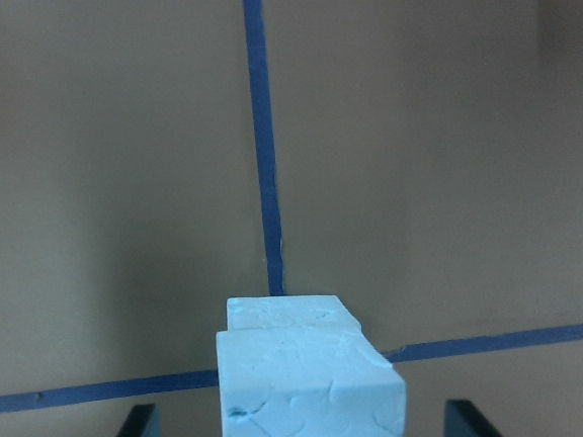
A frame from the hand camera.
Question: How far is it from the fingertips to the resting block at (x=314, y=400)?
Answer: 1.5 centimeters

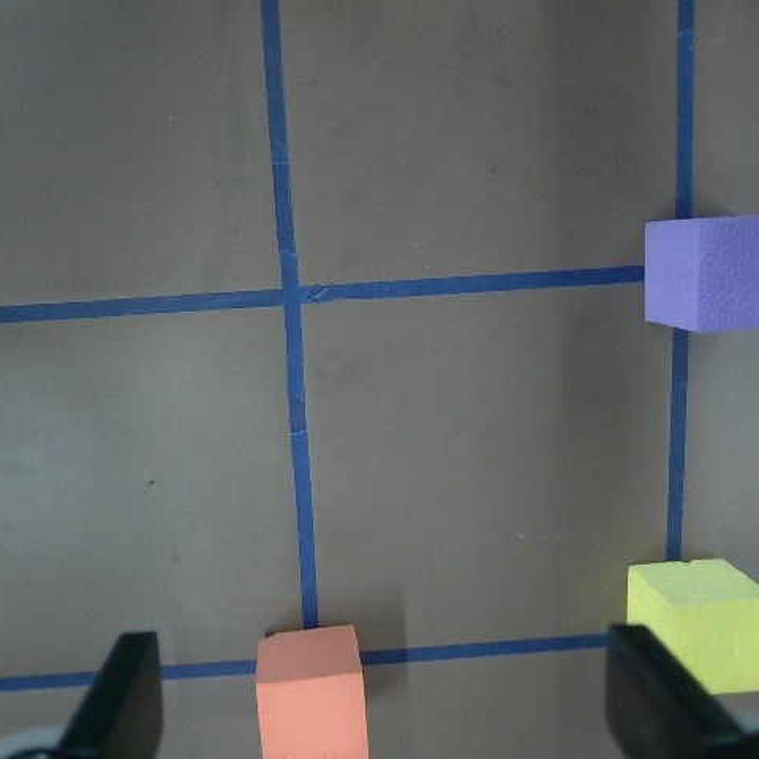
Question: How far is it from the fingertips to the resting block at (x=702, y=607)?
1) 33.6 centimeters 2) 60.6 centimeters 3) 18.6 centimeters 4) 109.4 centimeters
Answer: 1

